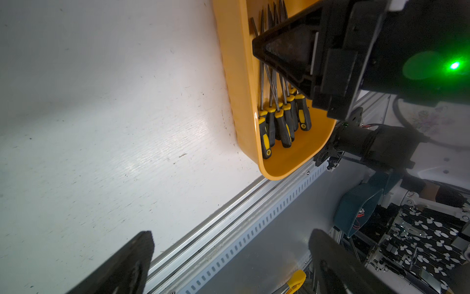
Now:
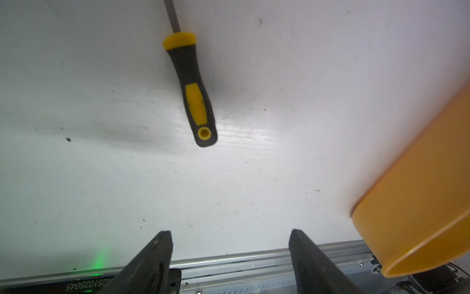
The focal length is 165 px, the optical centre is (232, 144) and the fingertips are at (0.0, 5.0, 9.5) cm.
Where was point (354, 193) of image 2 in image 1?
[221, 124]
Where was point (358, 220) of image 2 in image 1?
[242, 144]
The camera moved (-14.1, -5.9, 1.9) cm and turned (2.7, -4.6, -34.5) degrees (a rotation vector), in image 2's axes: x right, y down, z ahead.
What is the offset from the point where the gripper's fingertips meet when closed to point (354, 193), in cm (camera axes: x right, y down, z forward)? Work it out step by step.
Match in image 1: (221, 124)
Lens distortion: small
With the camera's turn undone = (221, 124) rotated by (-2.7, 4.6, 34.5) degrees = (244, 133)
Shift in x = 244 - 354 = -110 px
Pixels from centre = 244 - 232 = 12 px
Depth = (focal length × move right - pixels from centre × move ahead) / shift = (165 × (-14.1) - 12 × 1.9) / (-110) = (-2326.5 - 22.8) / (-110) = -2349.3 / (-110) = 21.4 cm
Right of the camera ≈ 15.9 cm
Down from the camera ≈ 5.9 cm
Offset = (right, down, depth) - fingertips = (15.9, 5.9, 21.4) - (0.0, 5.0, 9.5) = (15.9, 0.9, 11.9) cm
Between the fingers? no
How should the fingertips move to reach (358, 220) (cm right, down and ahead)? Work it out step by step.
Match in image 1: (242, 144)
Lens distortion: small
With the camera's turn undone = (242, 144) rotated by (-2.7, 4.6, 34.5) degrees = (251, 161)
Shift in x = 251 - 358 = -107 px
Pixels from centre = 251 - 232 = 19 px
Depth = (focal length × move right - pixels from centre × move ahead) / shift = (165 × (-14.1) - 19 × 1.9) / (-107) = (-2326.5 - 36.1) / (-107) = -2362.6 / (-107) = 22.1 cm
Right of the camera ≈ 17.0 cm
Down from the camera ≈ 9.5 cm
Offset = (right, down, depth) - fingertips = (17.0, 9.5, 22.1) - (0.0, 5.0, 9.5) = (17.0, 4.5, 12.6) cm
Between the fingers? no
